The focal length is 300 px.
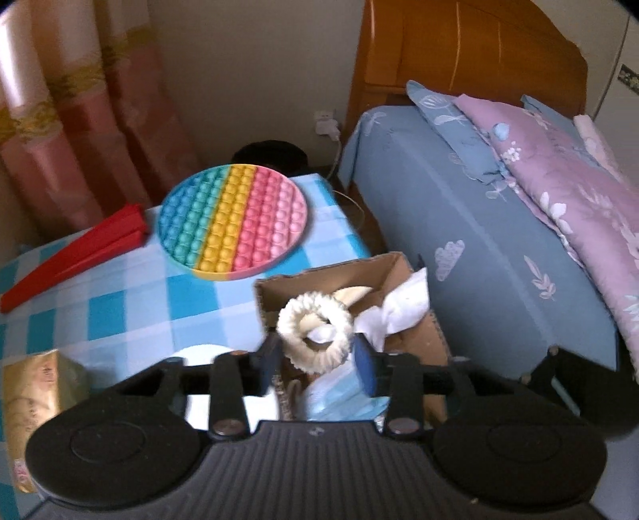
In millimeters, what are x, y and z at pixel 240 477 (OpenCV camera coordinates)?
(-14, 39, 45)

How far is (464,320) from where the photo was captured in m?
0.648

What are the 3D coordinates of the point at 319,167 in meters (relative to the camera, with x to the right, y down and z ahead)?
(0.011, -0.435, 1.230)

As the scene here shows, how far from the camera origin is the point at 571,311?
0.460 metres

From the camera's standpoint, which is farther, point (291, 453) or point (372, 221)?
point (372, 221)

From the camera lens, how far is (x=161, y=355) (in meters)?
0.259

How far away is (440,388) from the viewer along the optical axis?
0.083m

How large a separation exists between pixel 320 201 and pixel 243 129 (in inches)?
30.19

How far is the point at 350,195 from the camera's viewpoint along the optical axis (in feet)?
3.653

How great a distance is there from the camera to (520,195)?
65.6 centimetres

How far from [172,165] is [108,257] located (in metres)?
0.572

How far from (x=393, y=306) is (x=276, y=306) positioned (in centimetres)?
10.1

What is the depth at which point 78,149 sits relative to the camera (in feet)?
1.165

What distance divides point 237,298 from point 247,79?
0.869 meters

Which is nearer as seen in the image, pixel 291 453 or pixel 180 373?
pixel 291 453

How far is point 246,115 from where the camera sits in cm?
94.9

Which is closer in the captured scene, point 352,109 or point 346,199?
point 352,109

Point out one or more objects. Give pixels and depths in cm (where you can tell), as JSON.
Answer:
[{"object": "blue sheet", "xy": [499, 256], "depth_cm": 53.4}, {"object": "tabletop", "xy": [132, 288], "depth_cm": 29.7}, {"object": "cream fluffy ring-shaped scrunchie", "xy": [316, 336]}, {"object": "round rainbow-coloured silicone bubble mat", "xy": [234, 222], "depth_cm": 35.5}, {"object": "open brown cardboard box", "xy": [332, 276], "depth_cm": 25.8}, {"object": "long red folded fan", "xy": [76, 256], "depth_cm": 29.3}]
